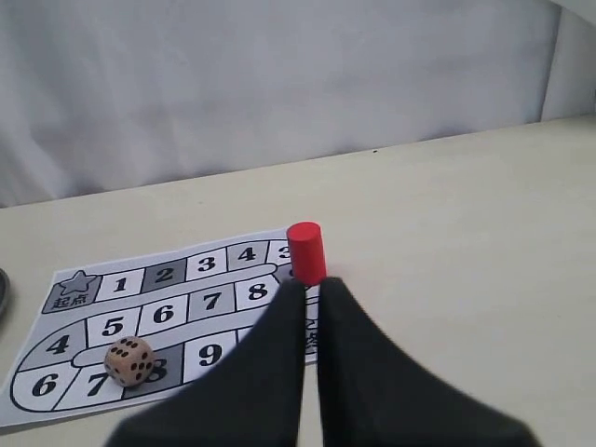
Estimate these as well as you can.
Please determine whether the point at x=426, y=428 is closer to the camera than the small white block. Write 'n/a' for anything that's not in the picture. n/a
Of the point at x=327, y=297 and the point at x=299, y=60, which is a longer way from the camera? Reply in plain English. It's the point at x=299, y=60.
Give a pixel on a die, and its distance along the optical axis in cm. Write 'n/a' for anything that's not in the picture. x=128, y=359, 36.2cm
